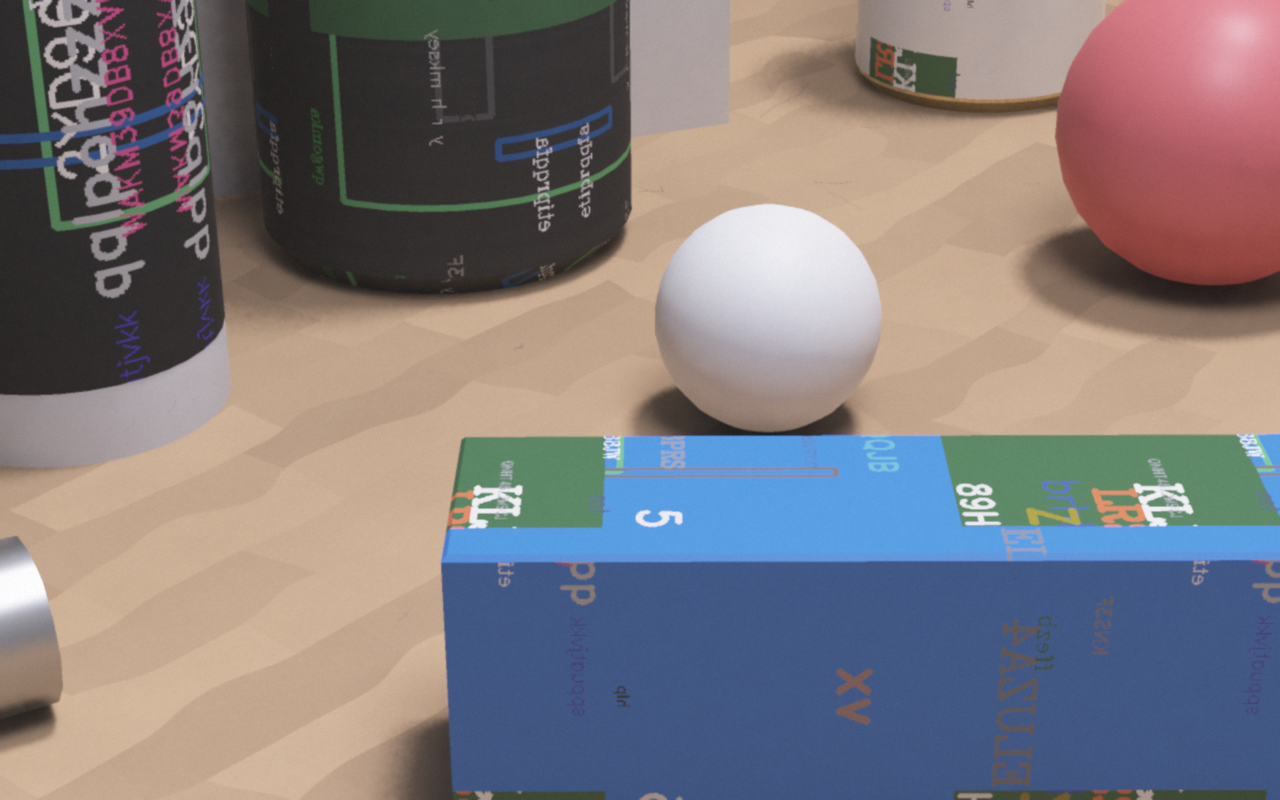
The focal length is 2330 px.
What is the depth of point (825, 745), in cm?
32.1
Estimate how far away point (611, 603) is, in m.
0.311
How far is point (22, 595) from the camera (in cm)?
34.8
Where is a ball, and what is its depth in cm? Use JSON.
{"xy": [768, 318], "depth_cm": 41.9}
